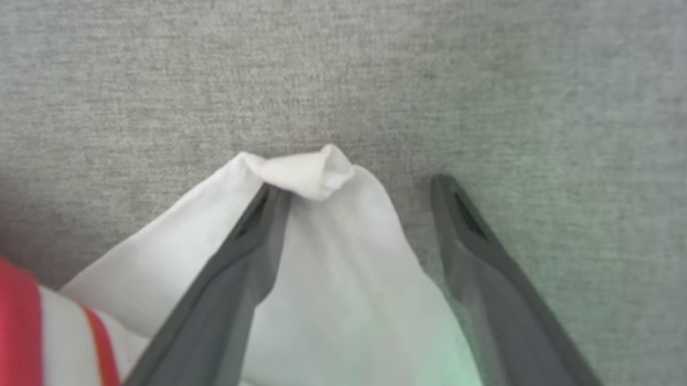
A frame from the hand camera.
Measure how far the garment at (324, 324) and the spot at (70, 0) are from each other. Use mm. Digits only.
104
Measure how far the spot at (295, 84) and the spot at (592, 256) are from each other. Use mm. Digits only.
86
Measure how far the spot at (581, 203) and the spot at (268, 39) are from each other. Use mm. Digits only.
86
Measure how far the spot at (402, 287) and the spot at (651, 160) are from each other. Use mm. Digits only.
68
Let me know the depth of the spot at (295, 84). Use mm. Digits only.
90
